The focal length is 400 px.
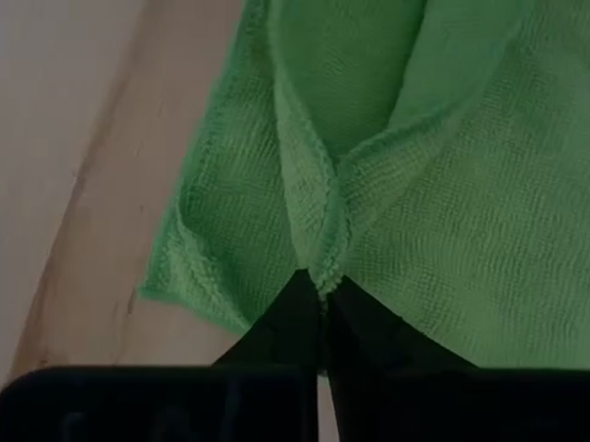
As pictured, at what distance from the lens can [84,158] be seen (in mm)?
138

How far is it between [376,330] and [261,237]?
0.066 metres

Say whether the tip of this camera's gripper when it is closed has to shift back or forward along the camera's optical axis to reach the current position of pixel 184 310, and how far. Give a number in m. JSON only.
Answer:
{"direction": "forward", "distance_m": 0.030}

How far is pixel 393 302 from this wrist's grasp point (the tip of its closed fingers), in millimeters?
32

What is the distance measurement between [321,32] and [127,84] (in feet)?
0.232

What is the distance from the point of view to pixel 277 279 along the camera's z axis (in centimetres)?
12.8

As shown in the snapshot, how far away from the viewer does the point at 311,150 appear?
12.0 cm

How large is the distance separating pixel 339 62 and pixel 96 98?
8.6 centimetres

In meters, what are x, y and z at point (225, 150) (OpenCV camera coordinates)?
(-0.023, -0.023, 0.131)

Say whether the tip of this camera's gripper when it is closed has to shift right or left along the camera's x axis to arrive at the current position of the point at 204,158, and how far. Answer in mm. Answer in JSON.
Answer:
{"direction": "left", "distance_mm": 38}

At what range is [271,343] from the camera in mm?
65

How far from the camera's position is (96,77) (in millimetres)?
139

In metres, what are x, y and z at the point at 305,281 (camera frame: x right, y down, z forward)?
(0.002, 0.015, 0.097)

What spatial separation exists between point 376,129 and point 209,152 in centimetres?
5.7

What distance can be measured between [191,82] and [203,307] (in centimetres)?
8.0

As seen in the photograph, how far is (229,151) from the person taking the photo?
131mm

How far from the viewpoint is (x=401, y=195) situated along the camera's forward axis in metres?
0.133

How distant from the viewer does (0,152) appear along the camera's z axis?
0.442ft

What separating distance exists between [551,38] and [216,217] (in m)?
0.135

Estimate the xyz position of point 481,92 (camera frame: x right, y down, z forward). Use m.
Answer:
(0.065, -0.045, 0.139)

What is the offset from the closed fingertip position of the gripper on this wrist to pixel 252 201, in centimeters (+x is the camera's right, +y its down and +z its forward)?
(-2.2, -2.6, 2.1)

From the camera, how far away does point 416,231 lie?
13.4 centimetres
